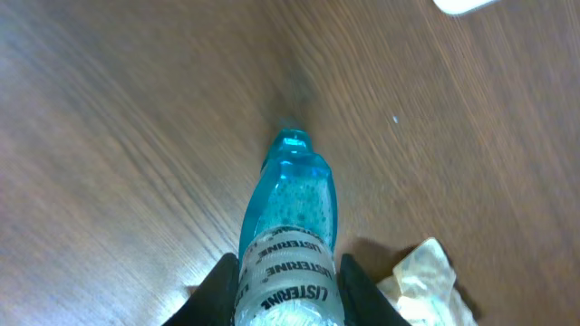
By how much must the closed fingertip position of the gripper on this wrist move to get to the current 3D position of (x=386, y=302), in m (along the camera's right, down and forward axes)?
(0.022, -0.004, -0.031)

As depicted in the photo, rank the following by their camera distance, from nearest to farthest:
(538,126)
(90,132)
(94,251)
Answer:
(90,132) < (94,251) < (538,126)

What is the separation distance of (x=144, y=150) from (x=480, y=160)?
31.3 cm

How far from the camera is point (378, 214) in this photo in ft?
0.94

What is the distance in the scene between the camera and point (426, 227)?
299mm

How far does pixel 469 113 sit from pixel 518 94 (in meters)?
0.05

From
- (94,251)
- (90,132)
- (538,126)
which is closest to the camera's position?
(90,132)

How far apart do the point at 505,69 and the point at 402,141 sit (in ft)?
0.38

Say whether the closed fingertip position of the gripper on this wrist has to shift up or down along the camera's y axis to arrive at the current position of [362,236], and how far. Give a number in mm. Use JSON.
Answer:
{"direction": "down", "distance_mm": 39}

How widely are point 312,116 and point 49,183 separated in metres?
0.22

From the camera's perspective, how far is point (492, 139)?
0.28 m

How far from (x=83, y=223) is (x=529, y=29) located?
0.43 m

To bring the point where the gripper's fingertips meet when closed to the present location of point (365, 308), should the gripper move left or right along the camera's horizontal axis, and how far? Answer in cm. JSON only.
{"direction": "right", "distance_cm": 1.7}

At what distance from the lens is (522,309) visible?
1.139 ft

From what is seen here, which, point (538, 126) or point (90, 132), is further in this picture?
point (538, 126)

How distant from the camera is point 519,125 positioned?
28.5cm

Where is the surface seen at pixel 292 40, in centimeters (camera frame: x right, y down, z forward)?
(0.4, -9.8, 23.6)

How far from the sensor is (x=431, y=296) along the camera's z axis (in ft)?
0.93

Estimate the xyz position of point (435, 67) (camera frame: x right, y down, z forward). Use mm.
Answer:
(131, -84, 258)

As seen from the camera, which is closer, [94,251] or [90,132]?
[90,132]

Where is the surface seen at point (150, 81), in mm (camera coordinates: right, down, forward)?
(-107, -64, 229)

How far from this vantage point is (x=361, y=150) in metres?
0.27

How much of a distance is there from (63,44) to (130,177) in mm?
110

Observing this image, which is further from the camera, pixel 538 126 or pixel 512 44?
pixel 538 126

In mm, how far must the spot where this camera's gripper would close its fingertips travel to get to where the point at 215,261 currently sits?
202

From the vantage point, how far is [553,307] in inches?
13.92

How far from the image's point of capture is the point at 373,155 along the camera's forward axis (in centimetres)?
27.1
